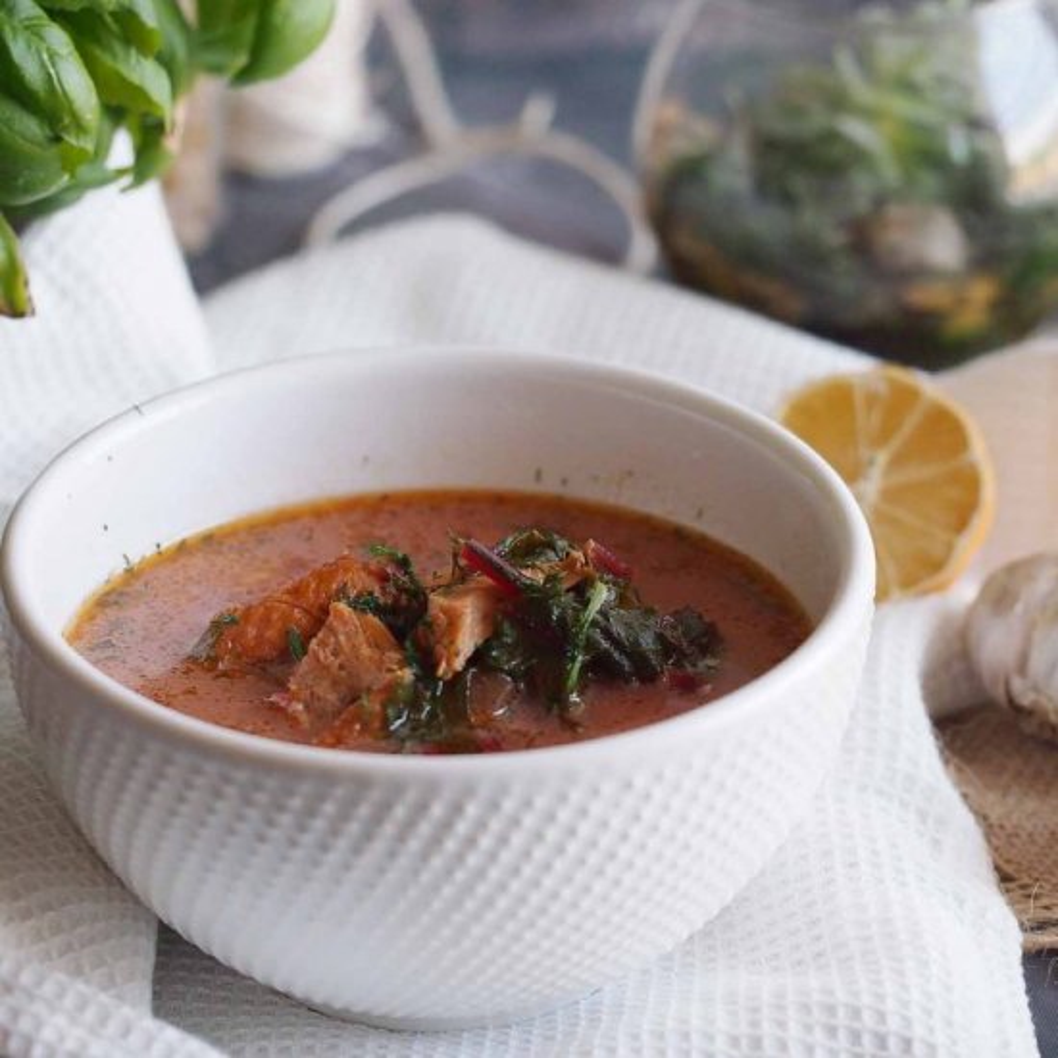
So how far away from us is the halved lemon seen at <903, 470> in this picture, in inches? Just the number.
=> 28.0
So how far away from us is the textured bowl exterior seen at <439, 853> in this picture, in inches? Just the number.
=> 19.1
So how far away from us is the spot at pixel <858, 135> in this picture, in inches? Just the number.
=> 33.7
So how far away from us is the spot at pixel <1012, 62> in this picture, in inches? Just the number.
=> 34.3
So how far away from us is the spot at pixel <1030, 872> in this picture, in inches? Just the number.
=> 24.1
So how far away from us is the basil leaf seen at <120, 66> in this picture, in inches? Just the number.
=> 22.7
